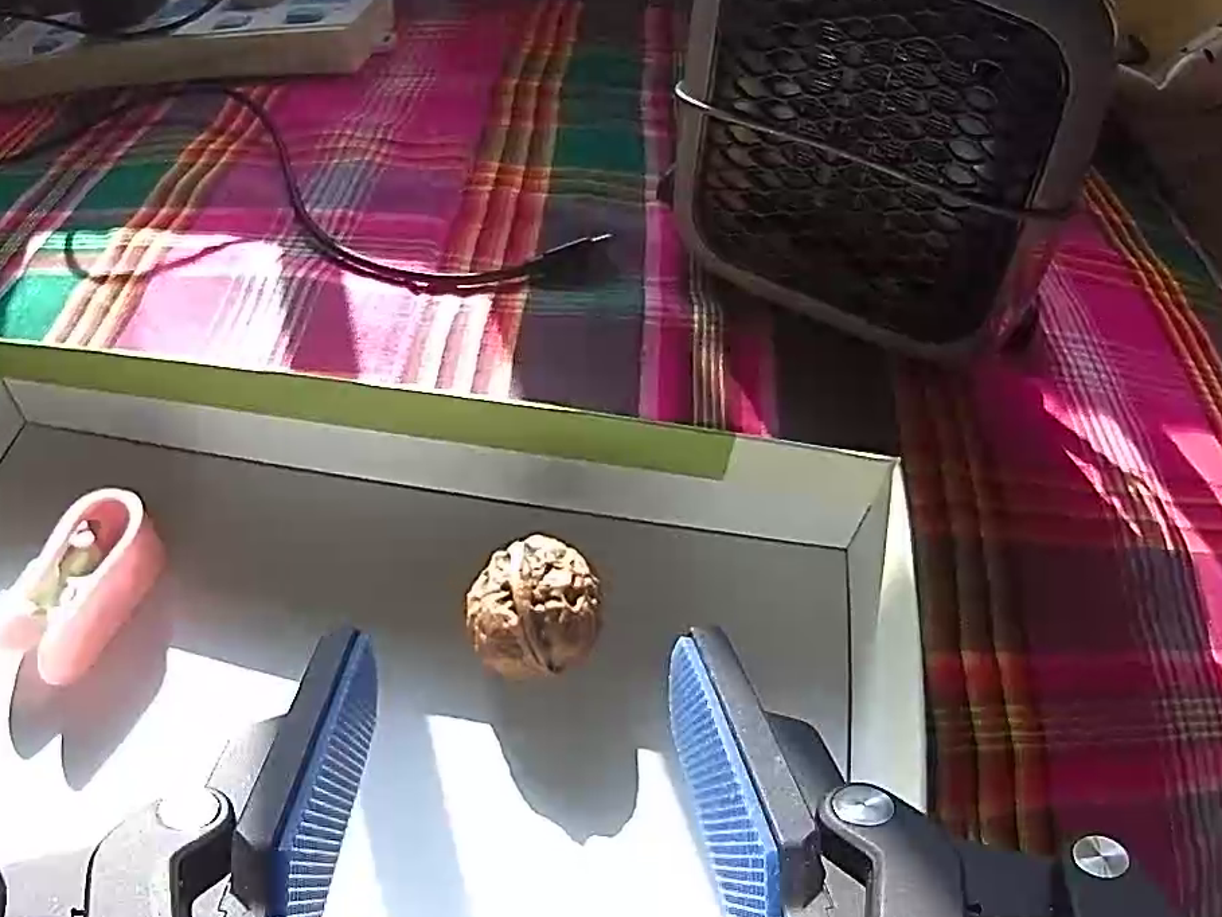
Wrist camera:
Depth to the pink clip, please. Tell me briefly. Maybe 0.174 m.
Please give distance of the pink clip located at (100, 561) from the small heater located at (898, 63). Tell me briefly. Approximately 0.227 m.
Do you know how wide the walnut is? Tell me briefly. roughly 0.027 m
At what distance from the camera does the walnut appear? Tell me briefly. That's 0.158 m.
